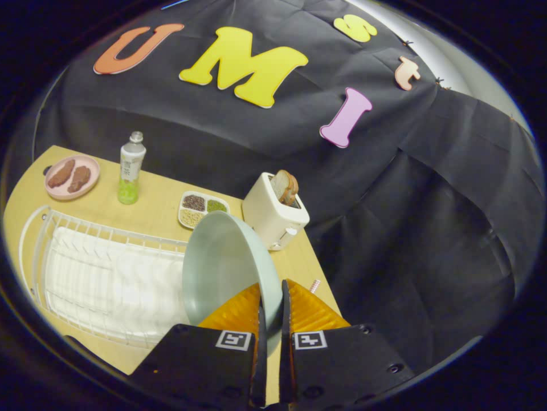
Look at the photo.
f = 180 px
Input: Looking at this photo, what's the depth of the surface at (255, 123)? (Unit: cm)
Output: 57.0 centimetres
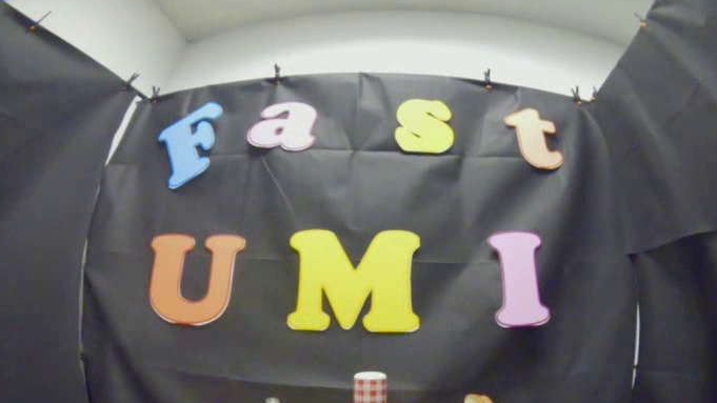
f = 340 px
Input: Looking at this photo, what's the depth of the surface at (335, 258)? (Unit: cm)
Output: 88.5 centimetres
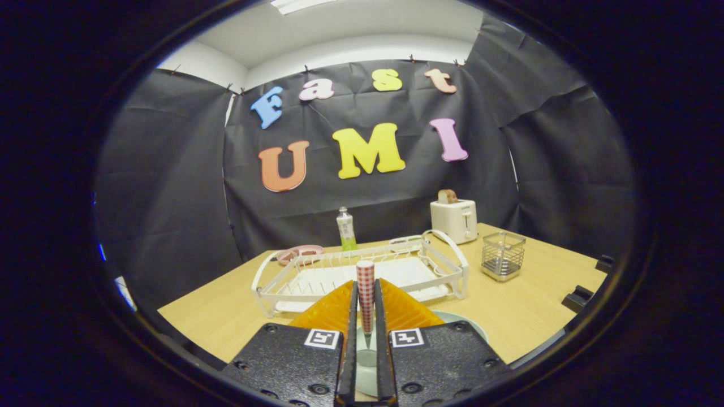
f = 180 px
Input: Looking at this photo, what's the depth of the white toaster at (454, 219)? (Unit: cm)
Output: 58.9 centimetres
